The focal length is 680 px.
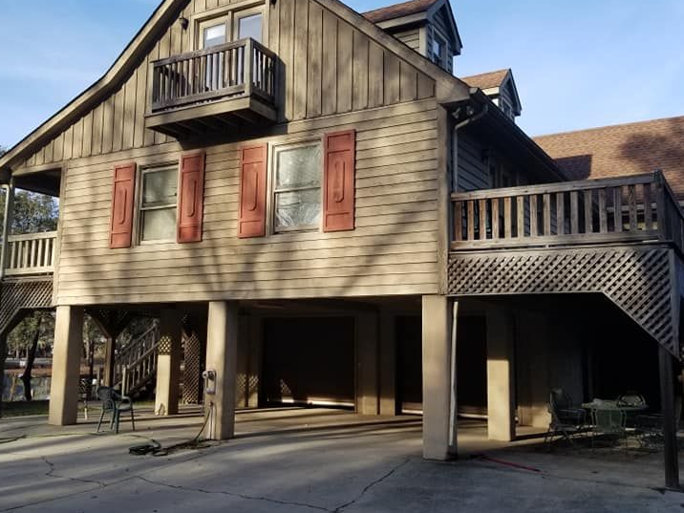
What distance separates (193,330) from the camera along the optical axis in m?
18.8

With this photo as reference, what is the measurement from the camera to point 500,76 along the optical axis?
16965 mm

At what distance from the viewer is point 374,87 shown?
10906mm

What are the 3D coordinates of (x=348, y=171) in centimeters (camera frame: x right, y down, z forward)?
(10, -137, 1092)

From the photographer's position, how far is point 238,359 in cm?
1866

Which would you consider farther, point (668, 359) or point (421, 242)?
point (421, 242)

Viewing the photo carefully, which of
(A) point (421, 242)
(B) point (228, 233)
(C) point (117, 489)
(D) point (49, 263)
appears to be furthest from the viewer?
(D) point (49, 263)

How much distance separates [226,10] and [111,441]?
810 centimetres

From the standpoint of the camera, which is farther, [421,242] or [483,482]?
[421,242]

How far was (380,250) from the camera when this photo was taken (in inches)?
415

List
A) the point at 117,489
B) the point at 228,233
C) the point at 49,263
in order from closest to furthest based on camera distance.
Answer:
the point at 117,489 < the point at 228,233 < the point at 49,263

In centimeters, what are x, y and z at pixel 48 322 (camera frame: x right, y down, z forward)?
(-1253, 280, 2909)

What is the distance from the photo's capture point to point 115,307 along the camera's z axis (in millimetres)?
14763

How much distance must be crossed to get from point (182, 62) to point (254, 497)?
8.01 meters

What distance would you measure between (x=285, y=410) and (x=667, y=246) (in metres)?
11.2

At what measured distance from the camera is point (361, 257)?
35.1 feet

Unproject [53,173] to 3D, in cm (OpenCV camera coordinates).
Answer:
(-639, -184, 1500)

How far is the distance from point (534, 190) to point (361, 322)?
7.71m

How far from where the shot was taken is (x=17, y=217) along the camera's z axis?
2687 centimetres

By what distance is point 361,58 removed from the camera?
36.3 feet

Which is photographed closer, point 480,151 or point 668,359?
point 668,359

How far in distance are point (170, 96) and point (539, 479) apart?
28.8 feet

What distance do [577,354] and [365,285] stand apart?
796cm
